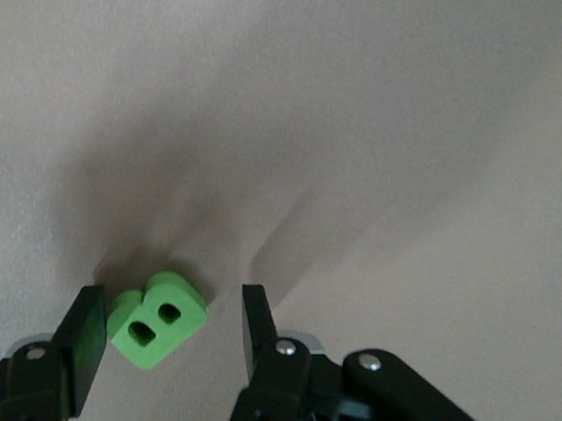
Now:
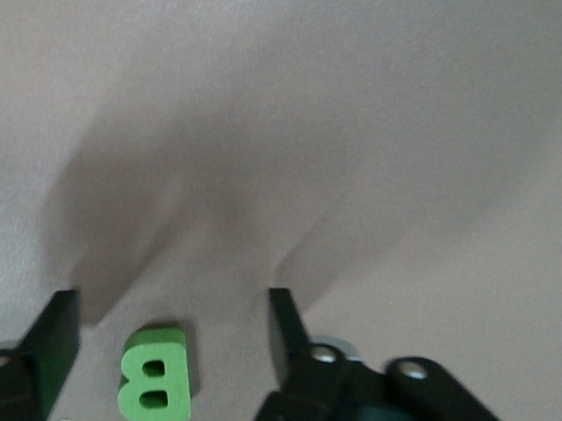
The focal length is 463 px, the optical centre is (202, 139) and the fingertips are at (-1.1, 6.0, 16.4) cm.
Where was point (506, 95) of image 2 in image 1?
[444, 90]
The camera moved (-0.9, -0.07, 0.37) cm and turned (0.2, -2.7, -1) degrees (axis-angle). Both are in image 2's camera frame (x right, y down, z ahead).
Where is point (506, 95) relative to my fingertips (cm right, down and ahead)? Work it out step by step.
Match in image 1: (444, 90)
Lens distortion: small
With the camera's turn undone = (444, 90) rotated by (-0.2, 2.7, 1) degrees = (473, 95)
Disparity in x = 473 - 506 = -33 px
Pixels from centre = 473 - 202 = 271 px
Depth = (focal length × move right - pixels from centre × move ahead) / disparity = (463 × (-0.9) - 271 × 0.37) / (-33) = (-416.7 - 100.27) / (-33) = -516.97 / (-33) = 15.7 cm
Right of the camera = (x - centre x) × depth / focal length = (506 - 202) × 15.7 / 463 = 10.3 cm
Down from the camera = (y - centre y) × depth / focal length = (95 - 139) × 15.7 / 463 = -1.5 cm
From the fingertips = (right, down, depth) - fingertips = (10.3, -1.5, 15.7) - (-1.1, 6.0, 16.4) = (11.4, -7.5, -0.7) cm
Between the fingers? no
